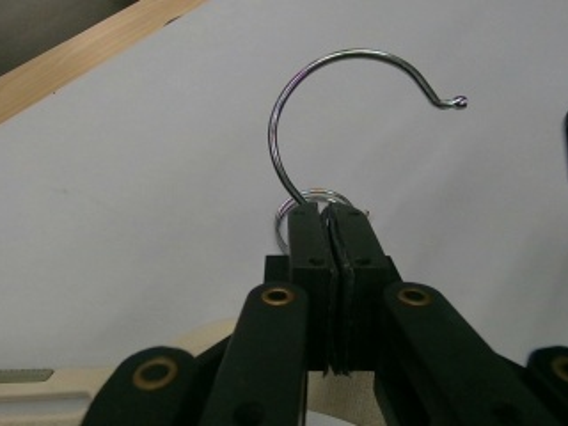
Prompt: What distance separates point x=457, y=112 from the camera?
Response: Its depth is about 27.1 cm.

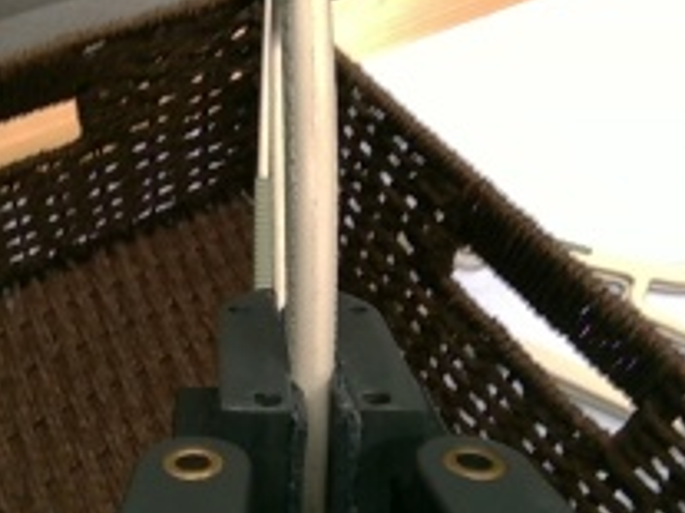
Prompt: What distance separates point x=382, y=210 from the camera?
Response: Its depth is about 29.5 cm.

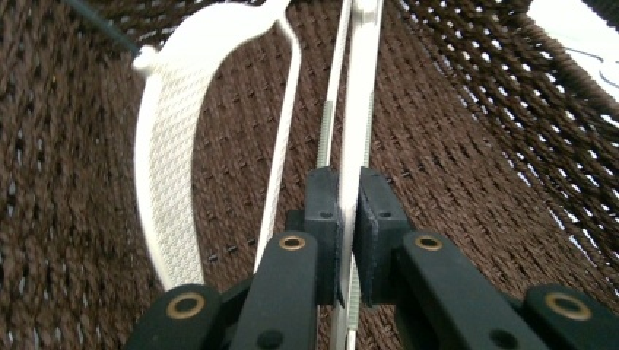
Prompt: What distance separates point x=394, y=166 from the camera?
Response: Its depth is about 21.2 cm.

